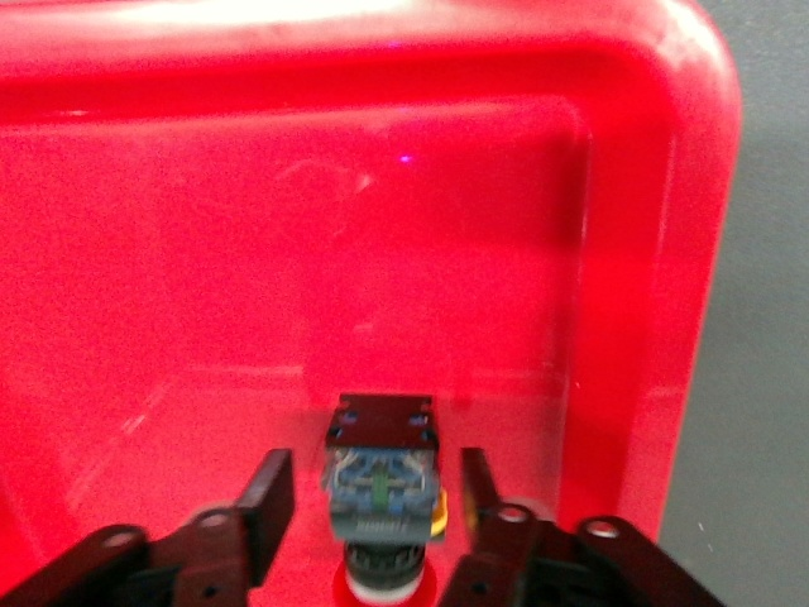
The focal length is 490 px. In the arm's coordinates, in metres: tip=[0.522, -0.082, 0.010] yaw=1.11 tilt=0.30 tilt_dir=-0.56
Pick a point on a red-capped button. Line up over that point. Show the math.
Red-capped button: pixel (382, 447)
Where the gripper would land: (377, 494)
Error right in the picture: about 0.003 m
Error up in the picture: about 0.027 m
Picture right, in the arm's axes = (cos(yaw), sin(yaw)) = (cos(1.11), sin(1.11)) = (0.445, 0.896)
Picture up, in the arm's axes = (-sin(yaw), cos(yaw)) = (-0.896, 0.445)
Move = error right * picture right + error up * picture up = 0.003 * (0.445, 0.896) + 0.027 * (-0.896, 0.445) = (-0.023, 0.015) m
Goal = tip + move = (0.522, -0.082) + (-0.023, 0.015) = (0.499, -0.067) m
Length of the move = sqrt((-0.023)^2 + 0.015^2) = 0.027 m
Lined up before moving (within 0.02 m)? 0.027 >= 0.02, so no
